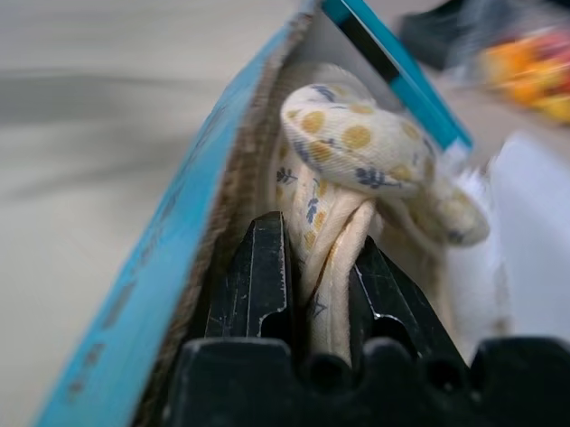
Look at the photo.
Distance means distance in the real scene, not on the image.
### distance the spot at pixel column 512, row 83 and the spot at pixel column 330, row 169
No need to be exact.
around 14 inches

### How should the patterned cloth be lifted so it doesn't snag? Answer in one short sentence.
Lift it slowly and straight up, keeping it clear of the cardboard edges.

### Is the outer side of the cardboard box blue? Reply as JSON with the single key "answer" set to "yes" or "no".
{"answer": "yes"}

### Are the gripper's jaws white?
No, they're black.

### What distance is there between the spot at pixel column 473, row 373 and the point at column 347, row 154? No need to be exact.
around 2 inches

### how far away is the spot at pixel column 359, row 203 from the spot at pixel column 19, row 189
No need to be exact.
around 10 inches

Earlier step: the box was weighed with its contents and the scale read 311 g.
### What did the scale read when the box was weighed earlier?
311 g

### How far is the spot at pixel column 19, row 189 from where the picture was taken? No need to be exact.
around 9 inches

